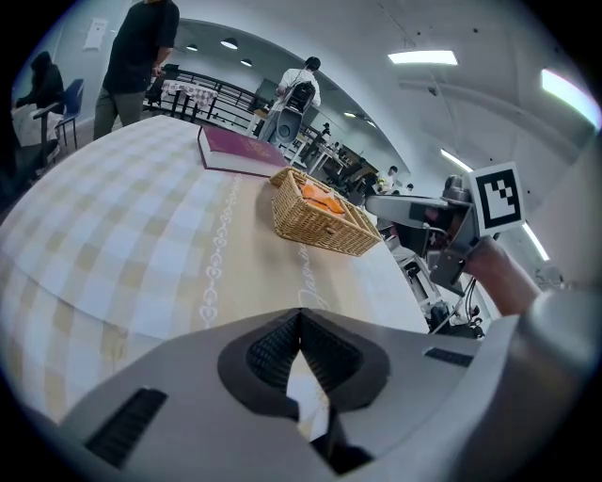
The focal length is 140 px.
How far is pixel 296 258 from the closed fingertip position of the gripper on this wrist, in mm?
158

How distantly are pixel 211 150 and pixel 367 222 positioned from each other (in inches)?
18.58

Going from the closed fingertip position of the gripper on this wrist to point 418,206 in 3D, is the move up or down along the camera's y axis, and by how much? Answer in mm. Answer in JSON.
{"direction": "up", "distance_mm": 92}

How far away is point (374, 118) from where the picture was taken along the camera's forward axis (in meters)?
2.80

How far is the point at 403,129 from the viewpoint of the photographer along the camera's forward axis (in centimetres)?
294.1

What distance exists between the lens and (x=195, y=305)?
125 mm

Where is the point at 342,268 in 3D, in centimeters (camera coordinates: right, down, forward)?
(9.9, 6.8, 33.4)

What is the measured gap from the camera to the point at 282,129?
1529mm

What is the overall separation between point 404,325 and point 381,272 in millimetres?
194

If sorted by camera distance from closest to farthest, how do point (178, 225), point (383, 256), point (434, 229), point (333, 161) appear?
point (434, 229)
point (178, 225)
point (383, 256)
point (333, 161)

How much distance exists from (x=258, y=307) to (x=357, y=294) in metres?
0.24

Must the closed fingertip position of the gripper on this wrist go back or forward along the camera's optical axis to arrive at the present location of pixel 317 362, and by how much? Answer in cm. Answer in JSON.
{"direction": "back", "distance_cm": 3.2}

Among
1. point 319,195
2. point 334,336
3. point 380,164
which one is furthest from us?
point 380,164

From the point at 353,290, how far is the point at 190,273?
0.31 m

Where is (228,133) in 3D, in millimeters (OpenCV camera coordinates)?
(-221, -322, 333)

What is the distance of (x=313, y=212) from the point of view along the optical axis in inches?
9.68

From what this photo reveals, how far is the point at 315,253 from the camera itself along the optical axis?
1.017 ft

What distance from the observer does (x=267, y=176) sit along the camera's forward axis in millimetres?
407

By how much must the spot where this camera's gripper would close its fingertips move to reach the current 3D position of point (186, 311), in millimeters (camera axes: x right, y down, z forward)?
(-130, 21, 6)

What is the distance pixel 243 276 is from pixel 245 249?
0.149 ft

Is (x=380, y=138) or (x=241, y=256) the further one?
(x=380, y=138)

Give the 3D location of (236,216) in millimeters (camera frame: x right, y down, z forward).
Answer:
(-120, -45, 242)

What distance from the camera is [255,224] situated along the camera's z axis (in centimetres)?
25.8

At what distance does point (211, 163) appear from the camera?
270 mm

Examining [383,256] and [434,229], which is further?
[383,256]

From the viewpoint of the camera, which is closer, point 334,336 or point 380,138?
point 334,336

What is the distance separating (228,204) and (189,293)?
6.89 inches
